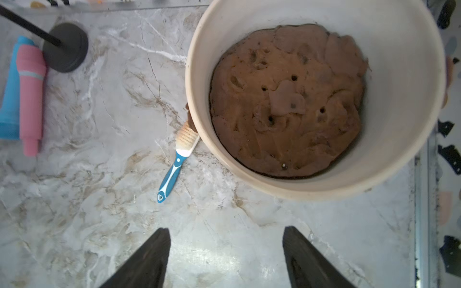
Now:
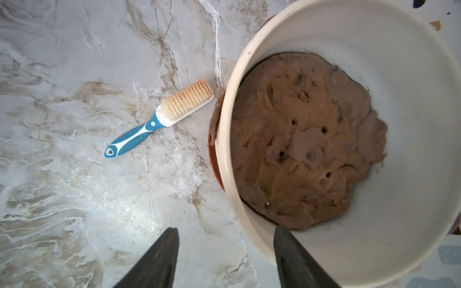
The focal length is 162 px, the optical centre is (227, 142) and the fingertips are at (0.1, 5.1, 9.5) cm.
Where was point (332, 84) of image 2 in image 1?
[281, 40]
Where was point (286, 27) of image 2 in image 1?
[211, 33]
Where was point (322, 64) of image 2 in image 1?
[265, 33]
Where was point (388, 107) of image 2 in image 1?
[340, 22]
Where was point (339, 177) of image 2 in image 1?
[334, 106]
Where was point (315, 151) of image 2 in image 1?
[295, 98]
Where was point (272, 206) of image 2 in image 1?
[289, 165]
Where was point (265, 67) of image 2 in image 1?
[220, 66]
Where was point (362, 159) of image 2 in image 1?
[347, 77]
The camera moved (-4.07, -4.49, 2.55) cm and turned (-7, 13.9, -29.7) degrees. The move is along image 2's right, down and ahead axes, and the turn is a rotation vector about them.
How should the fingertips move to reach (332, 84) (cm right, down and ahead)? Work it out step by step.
Match in image 1: (281, 40)
Lens distortion: small, but non-square pixels can throw off triangulation
Depth ≈ 18.0 cm
Right of the camera ≈ 11.8 cm
Down from the camera ≈ -6.1 cm
From the fingertips = (right, down, depth) - fingertips = (11.8, -6.1, 18.0) - (0.1, 5.1, 9.5) = (11.7, -11.2, 8.5) cm
Is that point where the fingertips would close? no
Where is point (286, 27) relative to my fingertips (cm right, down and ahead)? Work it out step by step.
Match in image 1: (211, 33)
Lens distortion: small, but non-square pixels can throw off triangulation
Depth ≈ 12.4 cm
Right of the camera ≈ 4.6 cm
Down from the camera ≈ -8.3 cm
From the fingertips = (right, down, depth) - fingertips = (4.6, -8.3, 12.4) - (0.1, 5.1, 9.5) = (4.5, -13.4, 2.9) cm
Is that point where the fingertips would close? no
